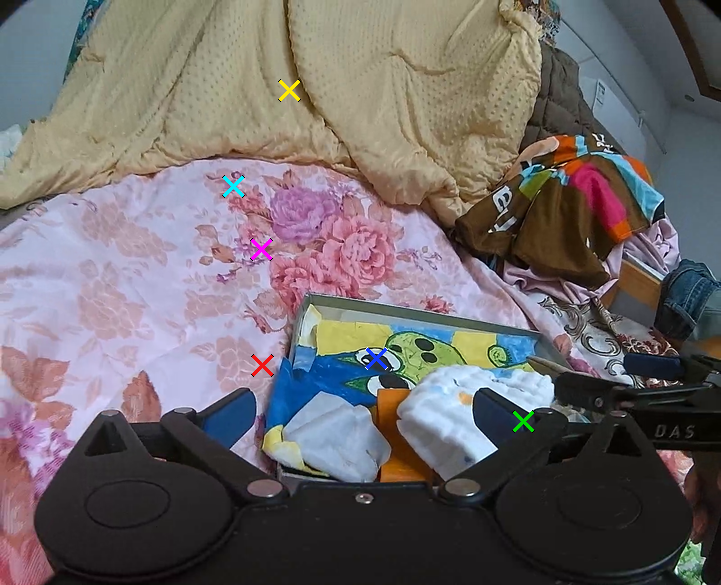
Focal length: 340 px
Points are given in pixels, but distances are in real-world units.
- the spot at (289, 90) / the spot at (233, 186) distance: 308 mm
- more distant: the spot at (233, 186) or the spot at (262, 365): The spot at (233, 186)
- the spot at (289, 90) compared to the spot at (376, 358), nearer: The spot at (376, 358)
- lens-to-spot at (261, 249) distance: 461 mm
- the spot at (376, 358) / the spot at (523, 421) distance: 286 mm
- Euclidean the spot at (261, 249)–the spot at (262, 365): 231 mm
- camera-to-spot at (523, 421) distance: 95 mm
